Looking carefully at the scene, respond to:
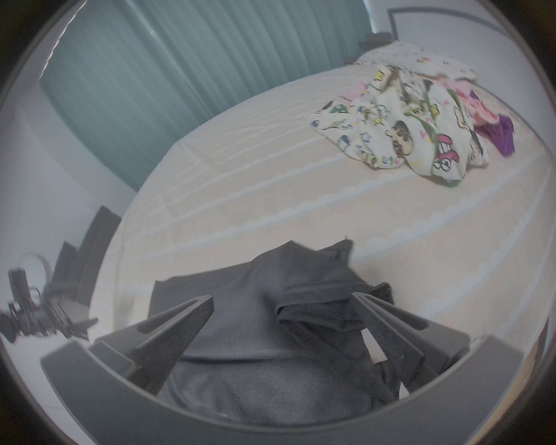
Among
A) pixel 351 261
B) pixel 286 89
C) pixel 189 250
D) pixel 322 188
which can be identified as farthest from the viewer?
pixel 286 89

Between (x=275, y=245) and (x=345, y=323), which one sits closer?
(x=345, y=323)

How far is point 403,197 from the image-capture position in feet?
0.476

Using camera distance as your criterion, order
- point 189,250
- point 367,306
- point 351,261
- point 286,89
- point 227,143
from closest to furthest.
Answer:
point 367,306, point 351,261, point 189,250, point 227,143, point 286,89

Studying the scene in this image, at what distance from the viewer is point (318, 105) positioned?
13.97 inches

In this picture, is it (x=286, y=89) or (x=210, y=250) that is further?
(x=286, y=89)

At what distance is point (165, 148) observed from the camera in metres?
1.309

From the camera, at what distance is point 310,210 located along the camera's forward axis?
185 millimetres

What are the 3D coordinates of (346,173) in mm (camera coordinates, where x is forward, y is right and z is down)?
(195, 97, -69)

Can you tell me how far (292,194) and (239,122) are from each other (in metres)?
0.522

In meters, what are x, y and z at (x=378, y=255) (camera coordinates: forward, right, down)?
(0.128, 0.099, 0.032)

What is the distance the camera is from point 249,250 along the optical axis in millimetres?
186

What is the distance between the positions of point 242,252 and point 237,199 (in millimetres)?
102

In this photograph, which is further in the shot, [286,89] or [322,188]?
[286,89]

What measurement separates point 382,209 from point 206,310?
190 mm

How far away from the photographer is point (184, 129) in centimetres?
120.3

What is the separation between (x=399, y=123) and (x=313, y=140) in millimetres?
157

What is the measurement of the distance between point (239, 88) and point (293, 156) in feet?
4.324

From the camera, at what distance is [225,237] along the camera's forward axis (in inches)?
8.41

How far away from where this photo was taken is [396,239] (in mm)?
128

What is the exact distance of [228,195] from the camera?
0.869 feet

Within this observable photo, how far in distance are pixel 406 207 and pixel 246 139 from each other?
39.9 centimetres

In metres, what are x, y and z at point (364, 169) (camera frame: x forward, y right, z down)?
(0.186, 0.122, -0.075)
